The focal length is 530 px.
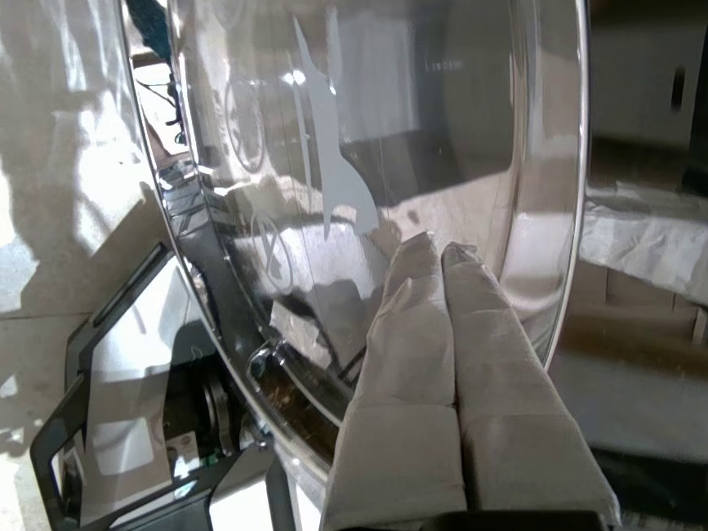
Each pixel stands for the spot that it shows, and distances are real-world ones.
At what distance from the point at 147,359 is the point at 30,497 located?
417 millimetres

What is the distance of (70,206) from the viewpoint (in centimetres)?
79.2

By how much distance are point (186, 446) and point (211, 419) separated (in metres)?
0.05

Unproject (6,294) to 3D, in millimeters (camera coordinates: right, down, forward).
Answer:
(-480, 41, 775)

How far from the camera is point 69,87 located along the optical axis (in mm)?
758

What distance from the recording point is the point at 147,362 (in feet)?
2.14

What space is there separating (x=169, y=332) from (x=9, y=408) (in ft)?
1.15

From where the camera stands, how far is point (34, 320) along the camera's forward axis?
0.80m

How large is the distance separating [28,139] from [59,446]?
0.40 metres

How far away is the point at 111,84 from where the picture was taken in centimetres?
78.4

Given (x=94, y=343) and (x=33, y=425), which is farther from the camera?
(x=33, y=425)

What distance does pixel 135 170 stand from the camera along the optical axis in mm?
822

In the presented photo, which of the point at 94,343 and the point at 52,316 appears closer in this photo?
the point at 94,343

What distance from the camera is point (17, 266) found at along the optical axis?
0.77 meters

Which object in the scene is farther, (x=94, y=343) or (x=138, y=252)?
(x=138, y=252)

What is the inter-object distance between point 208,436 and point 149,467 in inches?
4.01

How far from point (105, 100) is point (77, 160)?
0.09 metres

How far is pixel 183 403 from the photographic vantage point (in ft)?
2.50

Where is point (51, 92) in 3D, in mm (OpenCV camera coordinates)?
(-401, -230, 749)

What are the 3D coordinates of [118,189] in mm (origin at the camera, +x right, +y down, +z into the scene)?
(-347, -111, 821)

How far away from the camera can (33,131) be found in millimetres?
749
